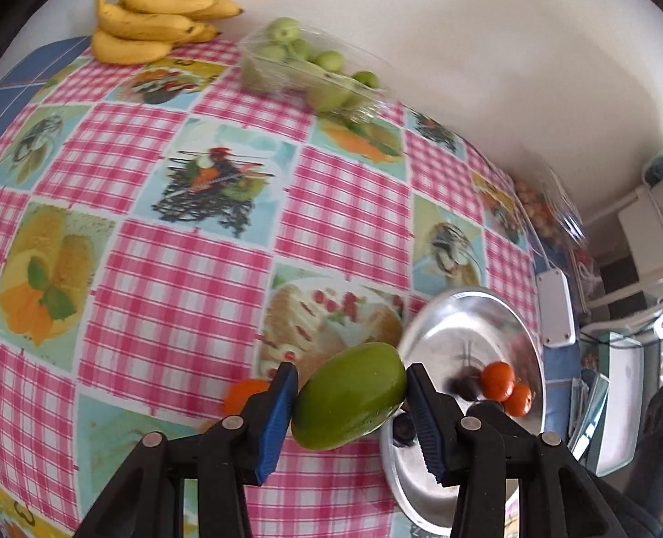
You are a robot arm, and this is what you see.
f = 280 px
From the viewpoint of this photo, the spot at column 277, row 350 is 0.186 metres away.
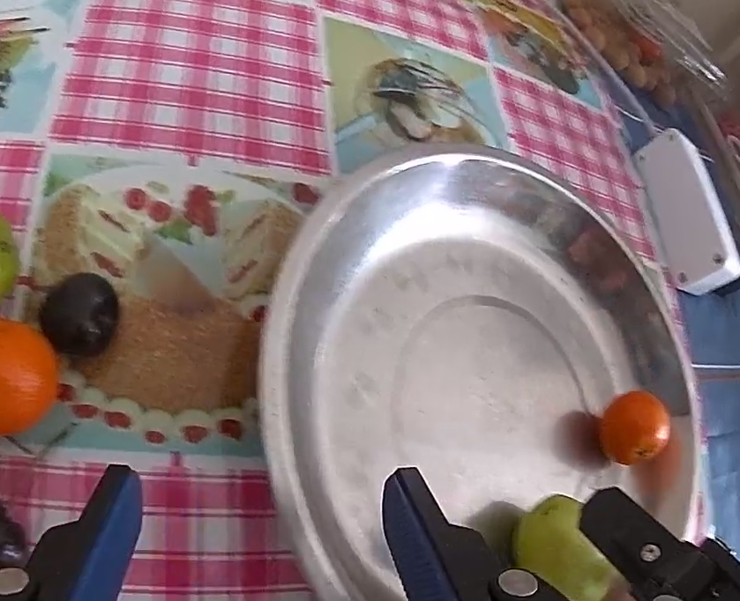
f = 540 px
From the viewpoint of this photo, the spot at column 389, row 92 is 0.284 metres away.
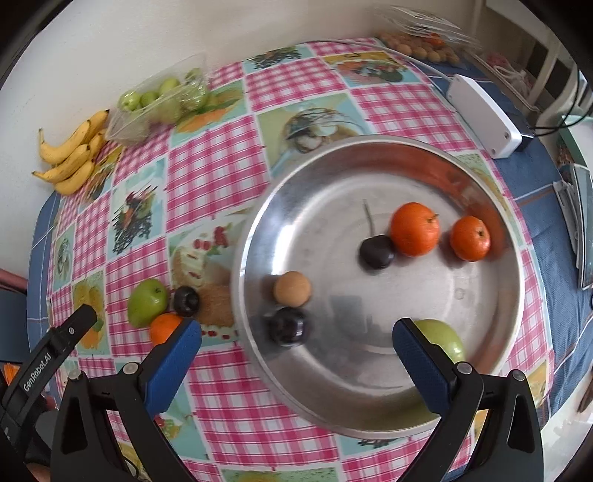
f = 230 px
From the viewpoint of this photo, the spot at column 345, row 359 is 0.161 metres away.
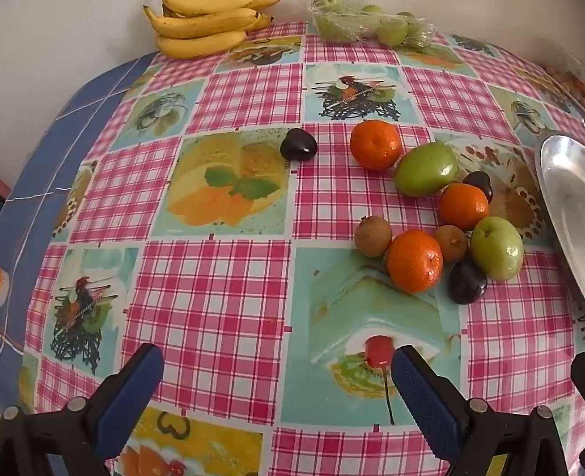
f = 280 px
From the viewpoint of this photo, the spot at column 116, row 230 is 0.224 metres away.
